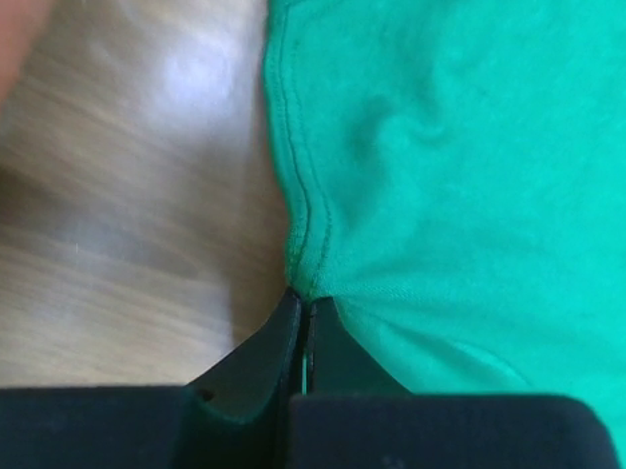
the surface at x=619, y=314 camera range (cm) = 25
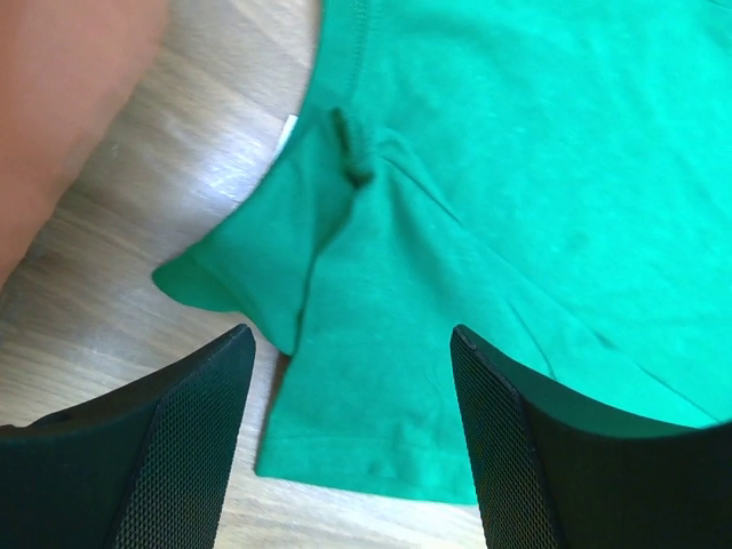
the surface at x=184, y=270 camera range (cm) = 18
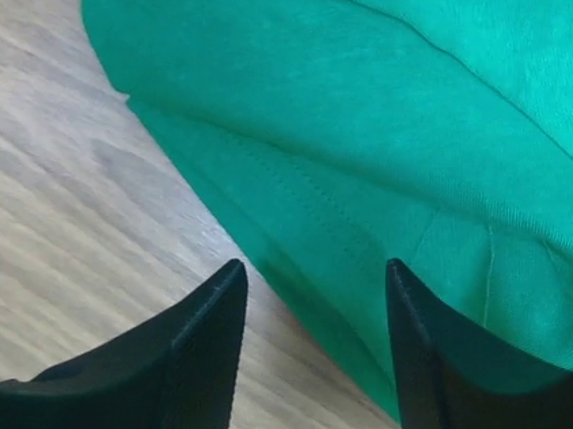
the surface at x=132, y=333 camera range (cm) = 10
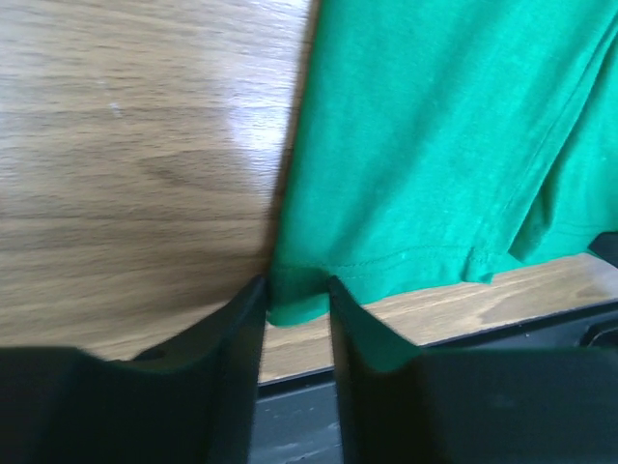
the surface at x=432, y=62 camera range (cm) = 13
